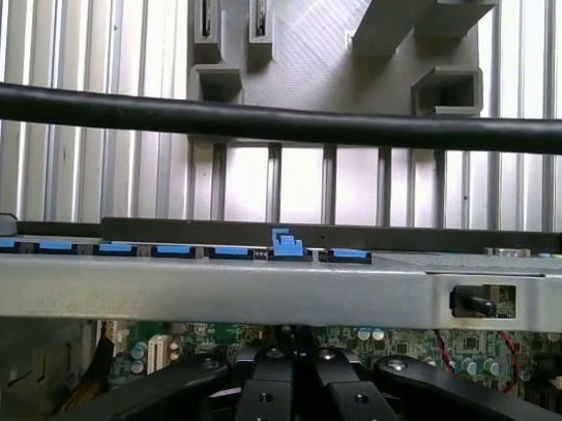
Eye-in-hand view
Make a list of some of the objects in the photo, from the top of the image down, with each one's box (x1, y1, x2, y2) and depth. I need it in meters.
gray metal bracket: [411, 65, 483, 117]; 0.274 m
blue plastic clip: [272, 229, 304, 257]; 0.155 m
blue plastic clip: [38, 241, 73, 250]; 0.137 m
blue plastic clip: [98, 243, 134, 252]; 0.139 m
blue plastic clip: [155, 245, 191, 254]; 0.139 m
blue plastic clip: [214, 247, 249, 257]; 0.141 m
blue plastic clip: [332, 248, 369, 259]; 0.142 m
black cable: [57, 321, 114, 413]; 0.203 m

